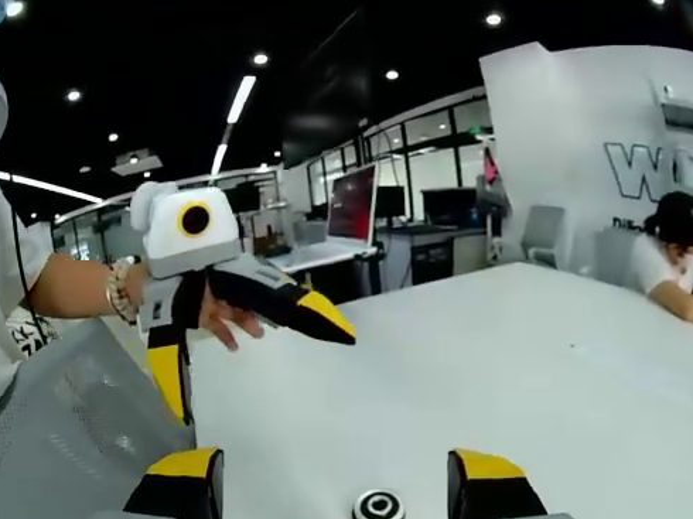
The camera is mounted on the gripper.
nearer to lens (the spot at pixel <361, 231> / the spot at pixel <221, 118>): The spot at pixel <361, 231>
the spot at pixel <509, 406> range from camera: 29.0 cm
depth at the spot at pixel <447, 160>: 367.4 cm
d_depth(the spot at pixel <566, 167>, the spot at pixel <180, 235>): 158.7 cm
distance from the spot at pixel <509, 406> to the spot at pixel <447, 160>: 387.5 cm
